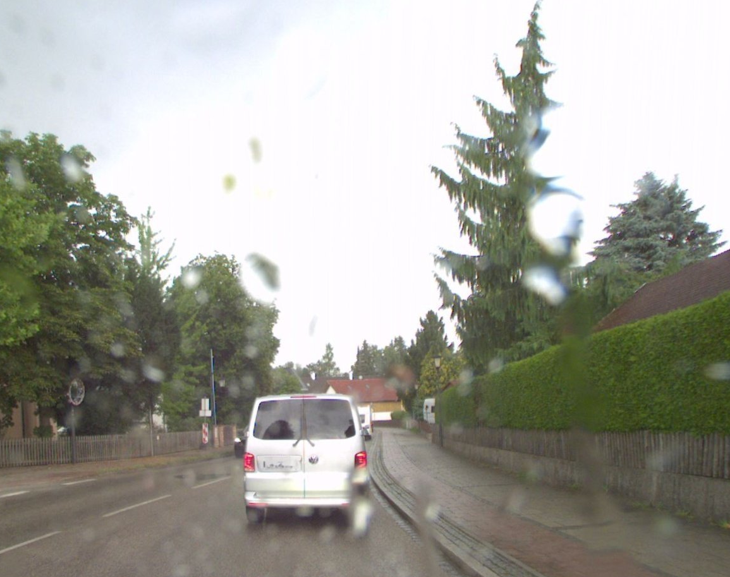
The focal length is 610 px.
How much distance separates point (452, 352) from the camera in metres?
62.0

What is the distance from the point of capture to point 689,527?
751cm

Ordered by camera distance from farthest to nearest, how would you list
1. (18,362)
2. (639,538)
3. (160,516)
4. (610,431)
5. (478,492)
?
(18,362) > (478,492) > (610,431) > (160,516) > (639,538)

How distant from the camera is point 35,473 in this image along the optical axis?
17005mm

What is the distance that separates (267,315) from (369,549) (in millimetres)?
46828

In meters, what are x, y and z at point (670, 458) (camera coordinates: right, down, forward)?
(3.97, 2.28, 8.86)

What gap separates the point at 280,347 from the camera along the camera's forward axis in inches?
2133

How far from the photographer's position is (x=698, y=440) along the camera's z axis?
838cm

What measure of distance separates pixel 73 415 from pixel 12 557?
15.9 metres

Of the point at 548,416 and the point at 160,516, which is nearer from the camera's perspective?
the point at 160,516

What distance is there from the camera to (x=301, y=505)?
8144 millimetres

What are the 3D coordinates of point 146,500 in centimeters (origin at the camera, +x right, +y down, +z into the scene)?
(-429, 404, 1110)

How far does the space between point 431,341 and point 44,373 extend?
42380 millimetres

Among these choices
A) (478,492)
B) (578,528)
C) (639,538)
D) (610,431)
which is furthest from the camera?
(478,492)

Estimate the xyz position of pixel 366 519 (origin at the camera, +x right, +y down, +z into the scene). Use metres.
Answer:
(0.03, 3.11, 8.23)

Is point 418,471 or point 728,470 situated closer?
point 728,470

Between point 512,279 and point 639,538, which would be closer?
point 639,538

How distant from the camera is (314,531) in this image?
802 cm

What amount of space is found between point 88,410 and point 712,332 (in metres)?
20.3

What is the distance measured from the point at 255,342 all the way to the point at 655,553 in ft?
126

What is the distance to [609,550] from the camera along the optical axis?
628cm

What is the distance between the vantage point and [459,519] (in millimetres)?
8509

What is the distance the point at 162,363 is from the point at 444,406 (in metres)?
12.1
